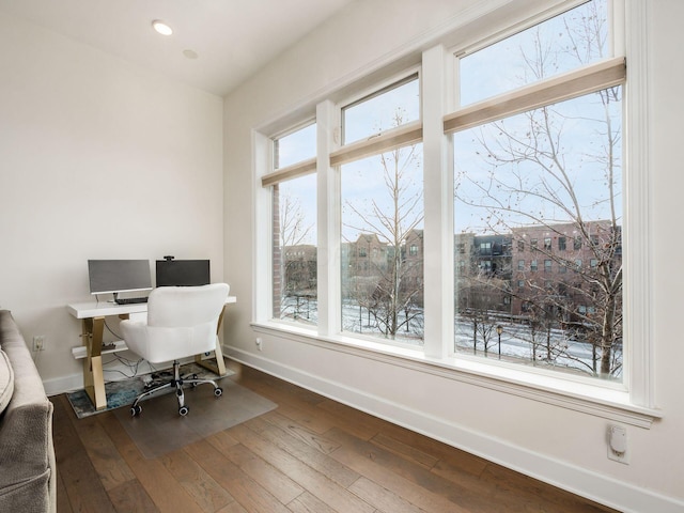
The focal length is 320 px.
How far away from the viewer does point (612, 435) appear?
1.47 m

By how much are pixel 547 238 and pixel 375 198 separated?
1235 mm

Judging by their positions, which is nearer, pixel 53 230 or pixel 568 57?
pixel 568 57

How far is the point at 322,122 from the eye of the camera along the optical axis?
2791 millimetres

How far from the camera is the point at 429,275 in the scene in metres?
2.10

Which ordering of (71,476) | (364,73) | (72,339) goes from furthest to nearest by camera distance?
(72,339), (364,73), (71,476)

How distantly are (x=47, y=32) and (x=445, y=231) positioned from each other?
12.0 ft

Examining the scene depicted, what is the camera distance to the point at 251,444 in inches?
77.9

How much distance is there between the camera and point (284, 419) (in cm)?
229

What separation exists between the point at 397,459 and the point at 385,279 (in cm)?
119

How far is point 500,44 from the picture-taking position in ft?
6.47

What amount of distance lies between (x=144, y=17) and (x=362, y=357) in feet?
10.5

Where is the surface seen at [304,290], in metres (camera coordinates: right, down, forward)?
(-0.37, 0.33, 3.17)

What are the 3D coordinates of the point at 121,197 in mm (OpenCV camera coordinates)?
(-2129, -572, 3123)

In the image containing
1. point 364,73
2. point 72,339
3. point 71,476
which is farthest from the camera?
point 72,339

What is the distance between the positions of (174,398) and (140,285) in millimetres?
1071

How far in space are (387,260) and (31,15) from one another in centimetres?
346

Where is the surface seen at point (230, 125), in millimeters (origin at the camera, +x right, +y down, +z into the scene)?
(-1306, -1530, 3785)

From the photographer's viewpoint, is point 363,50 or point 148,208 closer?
point 363,50

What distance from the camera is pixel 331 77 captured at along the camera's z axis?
2.64 m

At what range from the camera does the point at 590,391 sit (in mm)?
1573

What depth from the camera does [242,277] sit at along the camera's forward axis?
3.61 meters

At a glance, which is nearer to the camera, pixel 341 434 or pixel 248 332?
pixel 341 434
